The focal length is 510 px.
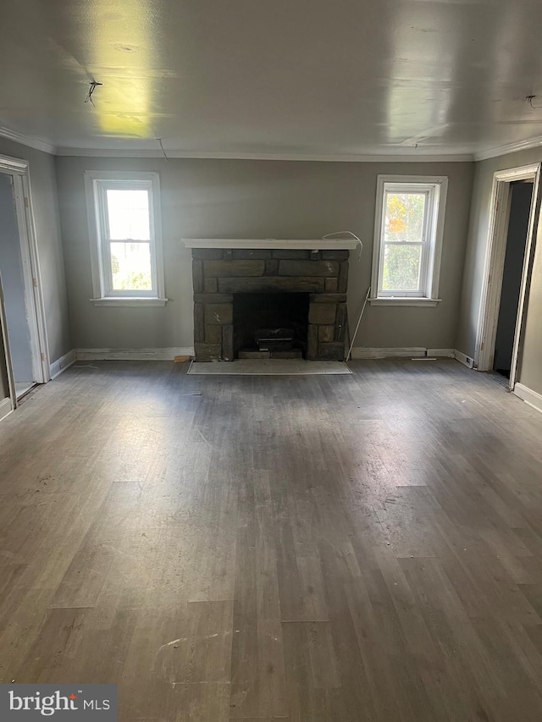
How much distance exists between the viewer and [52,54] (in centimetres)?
250

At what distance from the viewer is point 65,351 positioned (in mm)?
6008

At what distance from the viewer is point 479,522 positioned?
2.87m

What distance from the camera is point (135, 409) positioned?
463cm

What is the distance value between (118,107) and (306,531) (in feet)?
10.4

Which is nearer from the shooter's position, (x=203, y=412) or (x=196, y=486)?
(x=196, y=486)

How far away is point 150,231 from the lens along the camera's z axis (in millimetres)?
6066

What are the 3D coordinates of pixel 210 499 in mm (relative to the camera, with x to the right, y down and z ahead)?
(-367, 842, 3078)

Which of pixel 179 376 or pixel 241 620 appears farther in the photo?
pixel 179 376

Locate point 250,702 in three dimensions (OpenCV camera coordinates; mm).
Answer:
(-72, 1189, 1771)

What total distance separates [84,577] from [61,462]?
1350mm

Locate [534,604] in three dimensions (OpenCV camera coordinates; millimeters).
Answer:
(1157, 1070, 2229)

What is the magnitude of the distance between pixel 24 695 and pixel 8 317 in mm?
4204

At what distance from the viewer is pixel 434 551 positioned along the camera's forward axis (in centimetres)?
260

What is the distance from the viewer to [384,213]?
20.3 feet

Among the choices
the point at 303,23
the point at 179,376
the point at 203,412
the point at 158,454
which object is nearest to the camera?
the point at 303,23

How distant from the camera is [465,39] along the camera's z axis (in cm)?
224

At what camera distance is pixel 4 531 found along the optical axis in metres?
2.73

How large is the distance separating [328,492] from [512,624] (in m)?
1.28

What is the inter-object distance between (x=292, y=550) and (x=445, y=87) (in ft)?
9.20

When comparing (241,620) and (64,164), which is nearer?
(241,620)

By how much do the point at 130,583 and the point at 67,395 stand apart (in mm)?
3069

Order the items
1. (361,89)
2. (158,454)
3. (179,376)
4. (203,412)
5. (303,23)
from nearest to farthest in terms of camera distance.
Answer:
(303,23) < (361,89) < (158,454) < (203,412) < (179,376)
